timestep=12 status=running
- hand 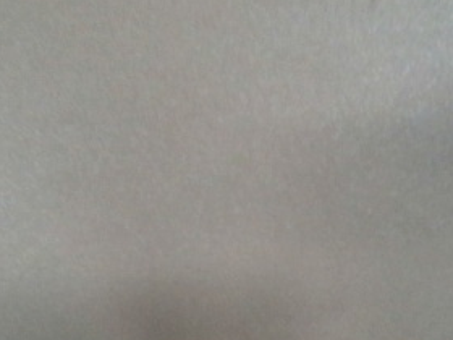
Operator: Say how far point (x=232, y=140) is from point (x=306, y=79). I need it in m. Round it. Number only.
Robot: 0.02
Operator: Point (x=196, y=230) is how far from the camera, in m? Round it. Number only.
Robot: 0.15
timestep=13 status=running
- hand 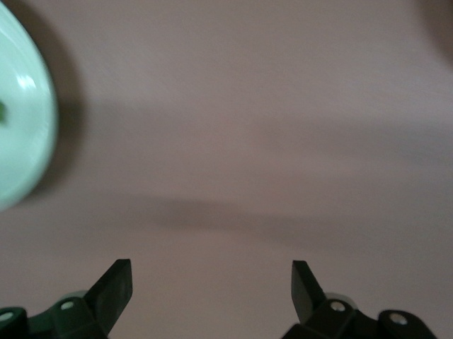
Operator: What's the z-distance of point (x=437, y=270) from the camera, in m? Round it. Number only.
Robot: 0.25
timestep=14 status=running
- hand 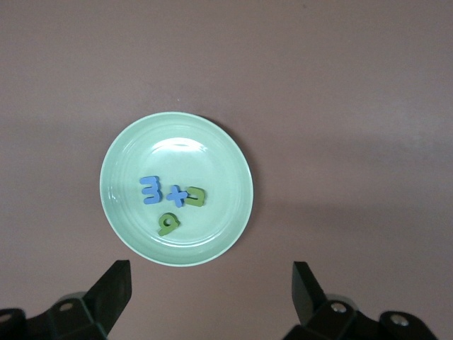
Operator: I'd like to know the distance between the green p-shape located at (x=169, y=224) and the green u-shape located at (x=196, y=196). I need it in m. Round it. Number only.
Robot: 0.06
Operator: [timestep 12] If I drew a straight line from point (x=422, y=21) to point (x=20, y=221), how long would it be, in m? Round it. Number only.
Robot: 0.11
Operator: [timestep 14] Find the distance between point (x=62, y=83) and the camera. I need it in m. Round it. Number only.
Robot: 0.37
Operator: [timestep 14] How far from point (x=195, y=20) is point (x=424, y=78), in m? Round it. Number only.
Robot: 0.28
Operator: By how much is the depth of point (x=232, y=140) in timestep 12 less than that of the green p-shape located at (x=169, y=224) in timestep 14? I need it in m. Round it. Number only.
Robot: 0.22
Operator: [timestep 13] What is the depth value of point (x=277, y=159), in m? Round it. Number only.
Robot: 0.24
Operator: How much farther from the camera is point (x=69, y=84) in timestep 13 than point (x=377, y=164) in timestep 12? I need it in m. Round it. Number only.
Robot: 0.08
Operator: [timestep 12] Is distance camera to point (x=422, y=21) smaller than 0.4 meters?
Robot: Yes
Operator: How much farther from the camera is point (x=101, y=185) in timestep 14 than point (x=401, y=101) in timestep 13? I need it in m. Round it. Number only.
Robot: 0.13
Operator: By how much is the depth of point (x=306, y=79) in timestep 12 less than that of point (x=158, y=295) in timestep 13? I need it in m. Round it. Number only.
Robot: 0.13
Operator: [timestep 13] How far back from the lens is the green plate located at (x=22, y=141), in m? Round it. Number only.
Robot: 0.25
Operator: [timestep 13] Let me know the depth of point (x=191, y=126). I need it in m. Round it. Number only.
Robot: 0.24
